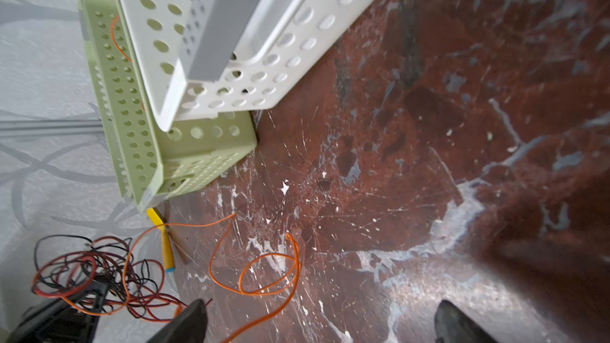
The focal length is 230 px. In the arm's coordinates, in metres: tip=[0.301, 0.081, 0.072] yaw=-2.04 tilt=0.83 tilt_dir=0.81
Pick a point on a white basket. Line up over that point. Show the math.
White basket: at (282, 57)
Where the gripper would land: (392, 248)
Error right in the picture: about -0.054 m
Error up in the picture: about 0.100 m
Picture right, in the arm's axes = (cos(yaw), sin(yaw)) = (cos(-2.04), sin(-2.04)) = (-0.452, -0.892)
Picture up, in the arm's axes = (-sin(yaw), cos(yaw)) = (0.892, -0.452)
Move = error right * picture right + error up * picture up = -0.054 * (-0.452, -0.892) + 0.100 * (0.892, -0.452) = (0.114, 0.003) m
Target = tip + move = (0.301, 0.081) + (0.114, 0.003) = (0.415, 0.084) m
Distance to move = sqrt(0.114^2 + 0.003^2) = 0.114 m
Already lined up (within 0.02 m)? 0.114 >= 0.02, so no
